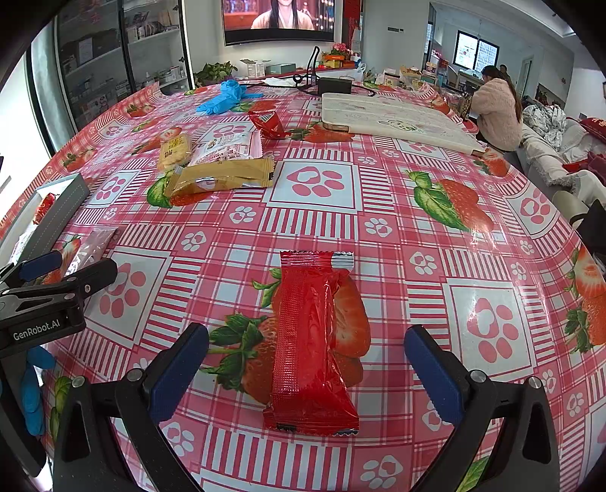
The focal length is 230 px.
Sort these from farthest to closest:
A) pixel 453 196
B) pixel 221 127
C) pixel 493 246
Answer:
pixel 221 127 > pixel 453 196 > pixel 493 246

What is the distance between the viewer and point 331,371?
8.3cm

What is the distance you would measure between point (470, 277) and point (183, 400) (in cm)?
18.7

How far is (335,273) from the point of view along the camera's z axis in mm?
118

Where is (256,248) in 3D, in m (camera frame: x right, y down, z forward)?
(-0.031, -0.006, 0.146)

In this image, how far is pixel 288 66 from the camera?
72.93 inches

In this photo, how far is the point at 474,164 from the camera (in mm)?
233

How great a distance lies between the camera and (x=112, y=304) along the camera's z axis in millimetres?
118

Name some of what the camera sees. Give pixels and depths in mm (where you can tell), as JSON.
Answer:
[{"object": "red snack packet", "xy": [311, 341], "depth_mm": 91}, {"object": "person", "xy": [496, 106]}, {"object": "white board", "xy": [398, 121], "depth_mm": 269}]

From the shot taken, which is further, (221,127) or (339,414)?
(221,127)

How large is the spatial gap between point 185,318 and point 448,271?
0.540ft

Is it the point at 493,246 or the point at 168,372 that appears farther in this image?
the point at 493,246

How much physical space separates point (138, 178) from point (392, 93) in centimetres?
54.4

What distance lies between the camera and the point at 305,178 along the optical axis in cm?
19.0

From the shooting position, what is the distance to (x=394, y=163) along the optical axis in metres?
0.212

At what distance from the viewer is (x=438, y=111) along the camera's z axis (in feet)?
1.115

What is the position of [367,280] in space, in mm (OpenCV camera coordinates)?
(36, 12, 132)

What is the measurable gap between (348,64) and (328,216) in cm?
374.1
